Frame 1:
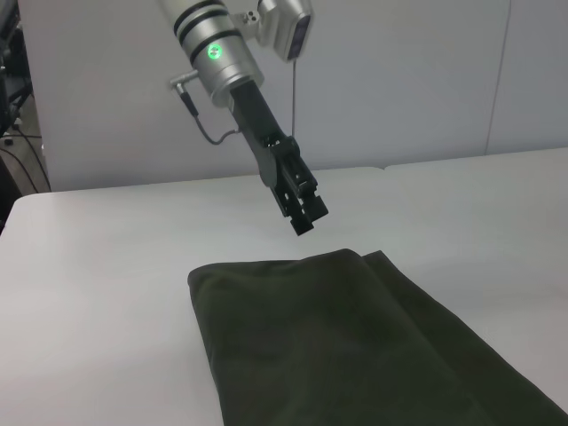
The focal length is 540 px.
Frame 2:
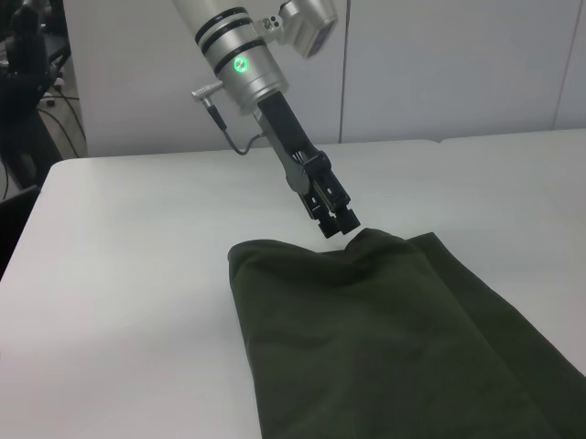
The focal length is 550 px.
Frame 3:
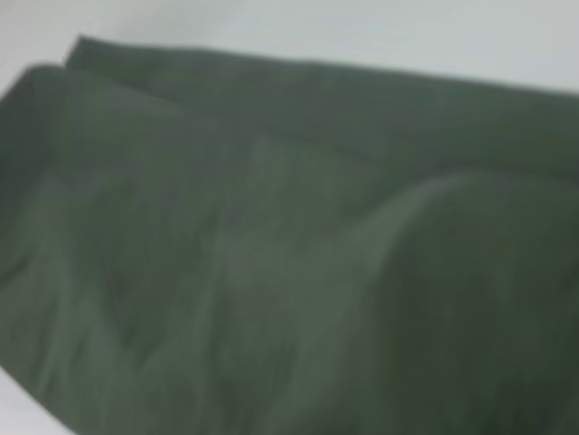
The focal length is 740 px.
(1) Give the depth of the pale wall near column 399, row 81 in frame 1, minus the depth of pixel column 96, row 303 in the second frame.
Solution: 44.0 centimetres
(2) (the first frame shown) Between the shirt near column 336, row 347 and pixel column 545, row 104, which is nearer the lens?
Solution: the shirt near column 336, row 347
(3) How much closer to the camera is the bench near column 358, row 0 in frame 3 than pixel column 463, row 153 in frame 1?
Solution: 56.0 centimetres
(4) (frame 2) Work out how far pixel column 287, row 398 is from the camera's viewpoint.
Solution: around 39.9 centimetres
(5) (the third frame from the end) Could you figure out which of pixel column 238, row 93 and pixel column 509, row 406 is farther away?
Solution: pixel column 238, row 93
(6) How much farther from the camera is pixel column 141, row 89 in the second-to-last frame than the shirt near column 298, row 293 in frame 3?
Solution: 48.1 centimetres
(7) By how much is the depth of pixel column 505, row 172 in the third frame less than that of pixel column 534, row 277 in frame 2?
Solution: 21.9 centimetres
